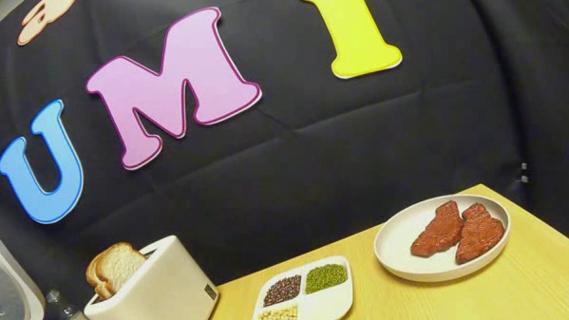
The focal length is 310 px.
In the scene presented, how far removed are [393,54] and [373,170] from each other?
1.020 feet

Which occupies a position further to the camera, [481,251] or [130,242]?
[130,242]

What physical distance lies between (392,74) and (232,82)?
0.345 m

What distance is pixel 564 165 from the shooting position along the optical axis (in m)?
0.494

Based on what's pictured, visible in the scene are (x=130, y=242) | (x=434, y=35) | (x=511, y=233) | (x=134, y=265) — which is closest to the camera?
(x=511, y=233)

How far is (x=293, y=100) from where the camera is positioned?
2.113 feet

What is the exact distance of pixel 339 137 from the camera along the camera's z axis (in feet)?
2.138

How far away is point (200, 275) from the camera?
51.4 centimetres

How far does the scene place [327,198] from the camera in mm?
668

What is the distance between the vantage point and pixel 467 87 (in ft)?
2.068

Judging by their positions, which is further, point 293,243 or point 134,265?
point 293,243

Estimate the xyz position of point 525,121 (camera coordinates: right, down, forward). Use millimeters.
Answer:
(584, -156, 590)

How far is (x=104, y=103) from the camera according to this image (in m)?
0.645

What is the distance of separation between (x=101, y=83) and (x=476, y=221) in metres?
0.845

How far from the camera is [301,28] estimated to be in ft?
2.053

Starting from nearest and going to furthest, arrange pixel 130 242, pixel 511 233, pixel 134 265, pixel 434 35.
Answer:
pixel 511 233, pixel 134 265, pixel 434 35, pixel 130 242

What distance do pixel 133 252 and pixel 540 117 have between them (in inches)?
35.94

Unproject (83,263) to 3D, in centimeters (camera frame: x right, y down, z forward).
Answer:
(-60.6, 28.3, 70.0)

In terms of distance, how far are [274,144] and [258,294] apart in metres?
0.347

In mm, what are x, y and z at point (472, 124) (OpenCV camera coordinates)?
(444, -123, 642)

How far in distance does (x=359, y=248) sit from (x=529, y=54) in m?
0.641

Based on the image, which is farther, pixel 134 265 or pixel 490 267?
pixel 134 265

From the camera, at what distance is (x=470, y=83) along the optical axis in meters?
0.628
